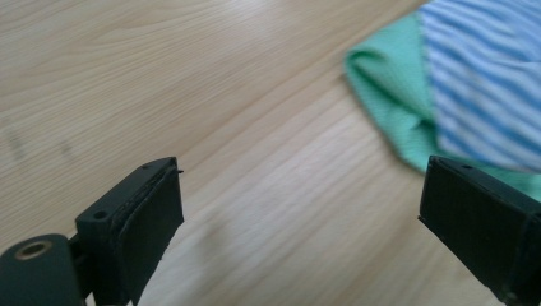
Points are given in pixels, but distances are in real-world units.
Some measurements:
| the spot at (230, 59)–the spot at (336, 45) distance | 6.8 cm |
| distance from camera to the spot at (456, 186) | 7.8 cm |
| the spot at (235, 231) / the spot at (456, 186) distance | 9.1 cm |
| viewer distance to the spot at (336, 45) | 17.8 cm |
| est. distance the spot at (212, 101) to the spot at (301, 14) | 9.0 cm |
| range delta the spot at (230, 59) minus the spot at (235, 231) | 4.1 cm |
